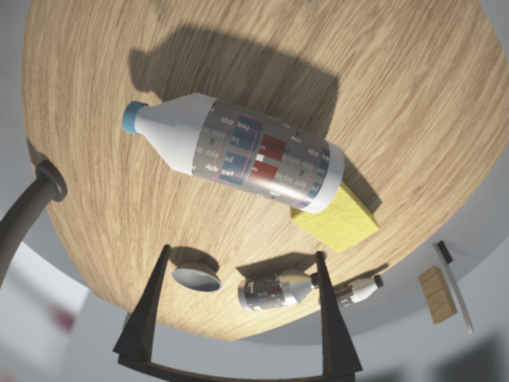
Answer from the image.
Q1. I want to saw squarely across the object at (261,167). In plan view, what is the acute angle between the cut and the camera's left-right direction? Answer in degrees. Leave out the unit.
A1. 74

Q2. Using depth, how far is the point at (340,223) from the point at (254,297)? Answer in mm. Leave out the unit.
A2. 205

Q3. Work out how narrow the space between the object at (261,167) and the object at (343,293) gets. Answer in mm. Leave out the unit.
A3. 295

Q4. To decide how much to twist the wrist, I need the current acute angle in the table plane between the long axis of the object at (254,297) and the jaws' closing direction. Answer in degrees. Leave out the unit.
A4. 31

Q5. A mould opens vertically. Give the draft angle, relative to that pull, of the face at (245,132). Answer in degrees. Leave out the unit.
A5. 43

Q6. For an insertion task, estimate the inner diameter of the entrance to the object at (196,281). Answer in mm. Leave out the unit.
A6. 93

